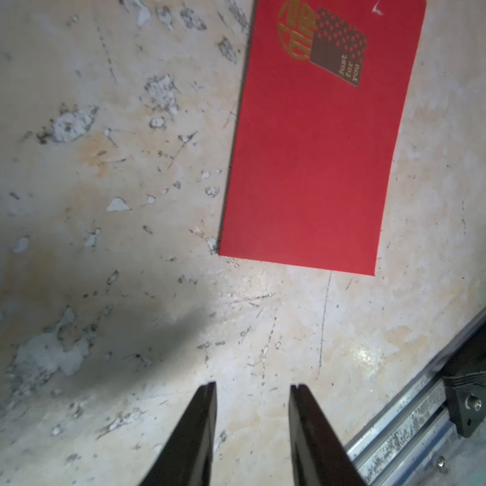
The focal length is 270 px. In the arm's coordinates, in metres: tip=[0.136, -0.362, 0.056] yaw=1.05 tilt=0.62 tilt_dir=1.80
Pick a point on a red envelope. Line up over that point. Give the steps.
Red envelope: pixel (318, 138)
Where the gripper would land: (215, 345)
Offset right in the picture ≈ 0.060 m
Offset up in the picture ≈ 0.102 m
Picture right, in the arm's axes = (cos(yaw), sin(yaw)) = (cos(1.05), sin(1.05)) = (0.498, 0.867)
Picture up, in the arm's axes = (-sin(yaw), cos(yaw)) = (-0.867, 0.498)
Move = offset right · picture right + offset up · picture up = 0.060 · (0.498, 0.867) + 0.102 · (-0.867, 0.498) = (-0.059, 0.103) m
New position = tip + move = (0.136, -0.362) + (-0.059, 0.103) = (0.077, -0.259) m
Length of the move = √((-0.059)² + 0.103²) = 0.119 m
Lined up to begin with (within 0.02 m)? 0.119 ≥ 0.02, so no
